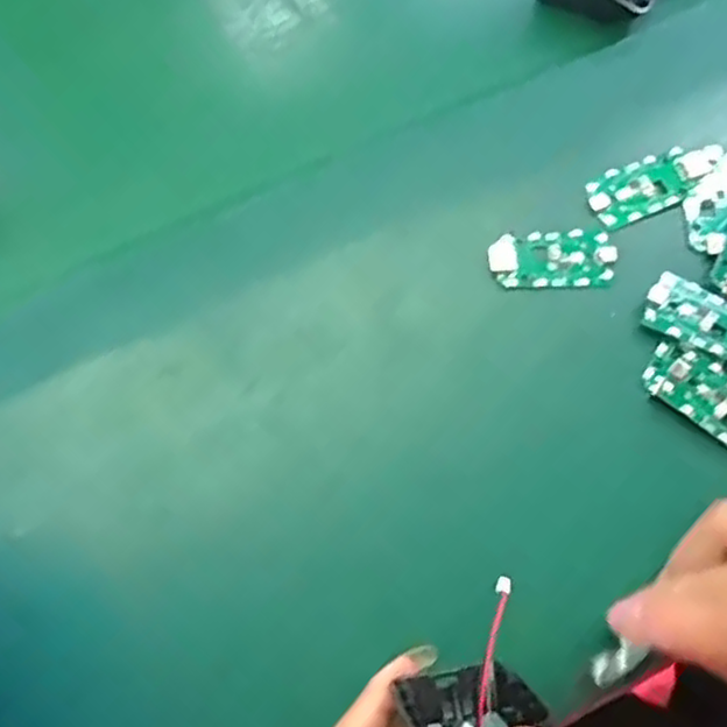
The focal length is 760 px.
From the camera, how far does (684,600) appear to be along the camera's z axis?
0.29m

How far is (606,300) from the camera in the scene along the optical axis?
1.292 feet

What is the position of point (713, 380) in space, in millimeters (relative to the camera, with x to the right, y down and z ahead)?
(172, 8, 375)

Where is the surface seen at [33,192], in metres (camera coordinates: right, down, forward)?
(-0.297, -0.153, 0.687)

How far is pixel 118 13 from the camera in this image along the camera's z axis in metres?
0.65

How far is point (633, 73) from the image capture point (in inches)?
17.61

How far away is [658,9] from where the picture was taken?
45.7 cm

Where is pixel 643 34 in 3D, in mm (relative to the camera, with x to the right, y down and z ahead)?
(164, -193, 447)

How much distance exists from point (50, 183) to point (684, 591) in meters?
0.62

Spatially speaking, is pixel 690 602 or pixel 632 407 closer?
pixel 690 602

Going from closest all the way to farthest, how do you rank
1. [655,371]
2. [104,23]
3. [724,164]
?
[655,371]
[724,164]
[104,23]

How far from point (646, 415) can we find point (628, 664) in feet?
0.46

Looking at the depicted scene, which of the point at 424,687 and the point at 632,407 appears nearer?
the point at 424,687

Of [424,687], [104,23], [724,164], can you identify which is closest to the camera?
[424,687]

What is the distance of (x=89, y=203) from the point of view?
701 millimetres

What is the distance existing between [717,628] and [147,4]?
636mm

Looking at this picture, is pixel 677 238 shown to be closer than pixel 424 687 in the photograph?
No

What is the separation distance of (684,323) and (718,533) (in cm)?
11.8

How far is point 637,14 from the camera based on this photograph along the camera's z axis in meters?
0.44

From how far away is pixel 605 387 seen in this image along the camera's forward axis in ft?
1.30

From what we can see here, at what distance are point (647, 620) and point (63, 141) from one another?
0.61 m

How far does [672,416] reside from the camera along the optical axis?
0.38 meters

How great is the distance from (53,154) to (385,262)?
0.41 m
